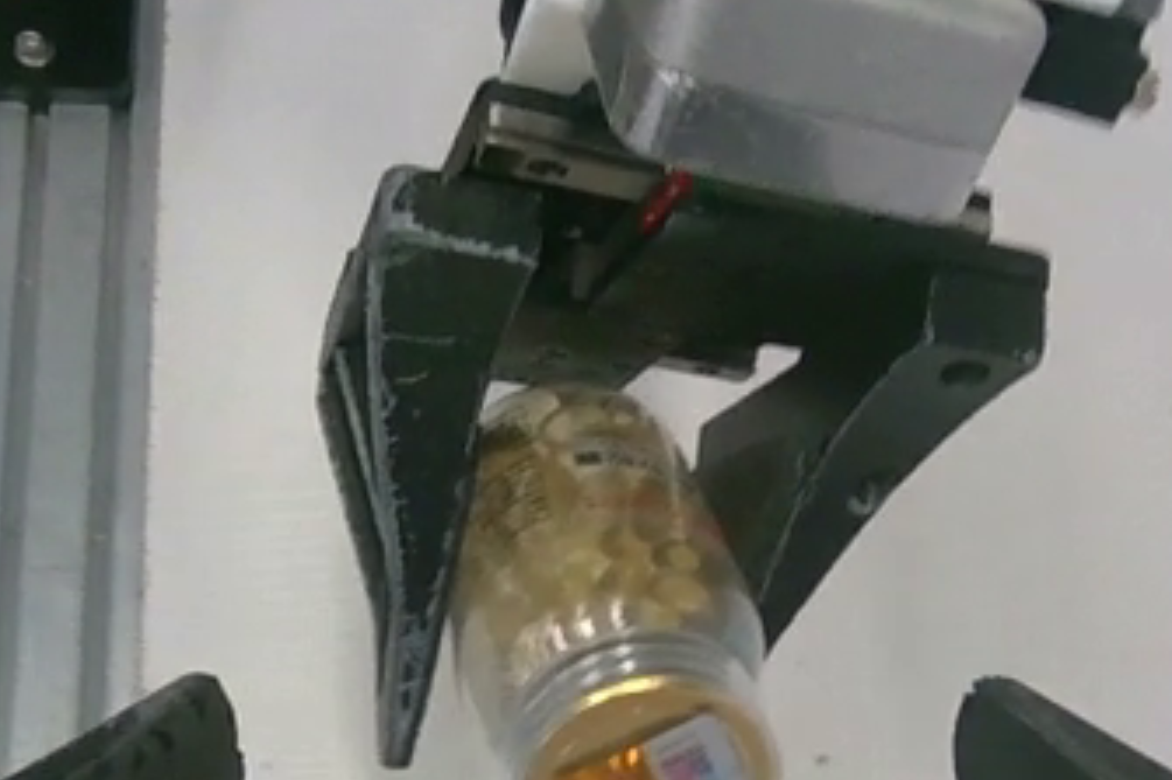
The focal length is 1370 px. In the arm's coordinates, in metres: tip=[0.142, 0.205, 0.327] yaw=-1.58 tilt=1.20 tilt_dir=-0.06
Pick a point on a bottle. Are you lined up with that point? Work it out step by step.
Bottle: pixel (617, 648)
Going straight down, the gripper lands at: (567, 764)
Gap right in the image: about 0.007 m
Gap up in the image: about 0.017 m
Image right, in the arm's axes = (cos(yaw), sin(yaw)) = (cos(-1.58), sin(-1.58)) = (-0.009, -1.000)
Image up, in the arm's axes = (-sin(yaw), cos(yaw)) = (1.000, -0.009)
Move = gap right * image right + gap up * image up = 0.007 * (-0.009, -1.000) + 0.017 * (1.000, -0.009) = (0.017, -0.007) m
New position = tip + move = (0.142, 0.205) + (0.017, -0.007) = (0.159, 0.198) m
Distance to move = sqrt(0.017^2 + (-0.007)^2) = 0.018 m
Lined up (within 0.02 m)? 0.018 < 0.02, so yes
